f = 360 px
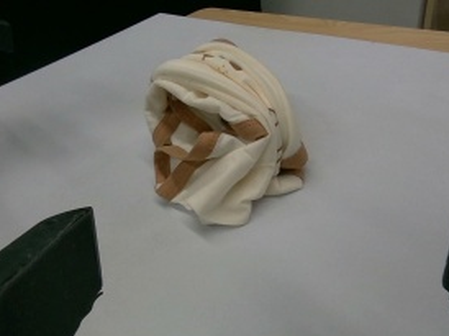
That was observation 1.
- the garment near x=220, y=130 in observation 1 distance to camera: 23.2 cm
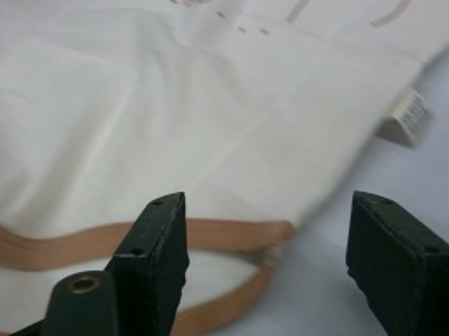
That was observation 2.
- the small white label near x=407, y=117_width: 1.6 cm
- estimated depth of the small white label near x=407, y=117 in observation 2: 15.0 cm
